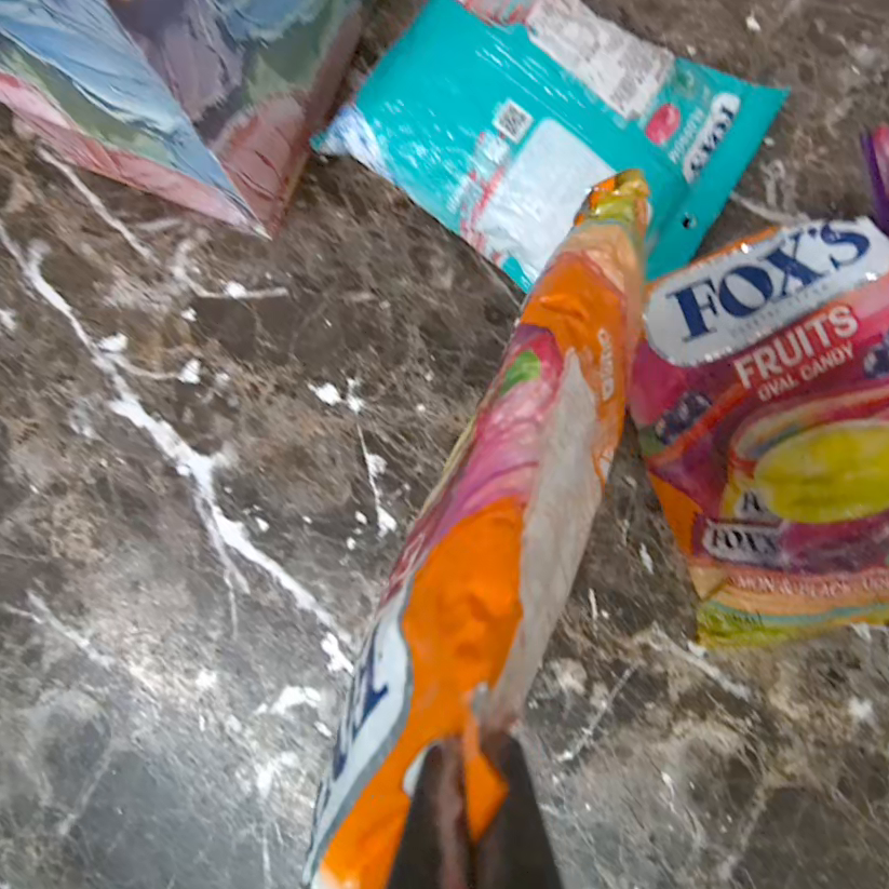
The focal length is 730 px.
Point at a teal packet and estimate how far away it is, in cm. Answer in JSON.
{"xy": [514, 98], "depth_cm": 29.2}
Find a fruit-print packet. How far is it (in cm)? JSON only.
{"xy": [838, 476], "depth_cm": 24.7}
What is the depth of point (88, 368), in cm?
32.5
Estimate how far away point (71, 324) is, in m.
0.331
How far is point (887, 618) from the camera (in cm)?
25.9
